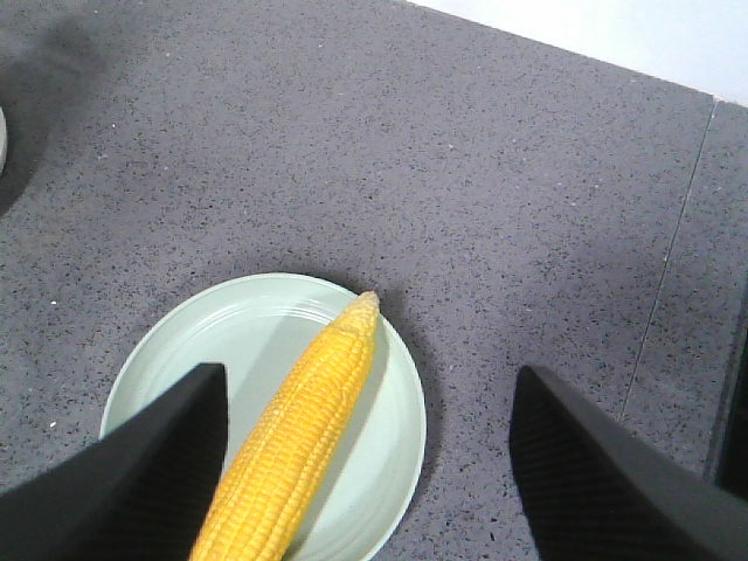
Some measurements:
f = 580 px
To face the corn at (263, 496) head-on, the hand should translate 2.2 inches left and 6.1 inches down.
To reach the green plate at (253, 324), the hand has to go left.
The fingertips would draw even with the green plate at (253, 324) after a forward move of 10.0 inches.
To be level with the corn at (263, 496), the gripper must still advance 5.6 inches.
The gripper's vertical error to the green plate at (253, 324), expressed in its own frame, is 4.3 inches down.
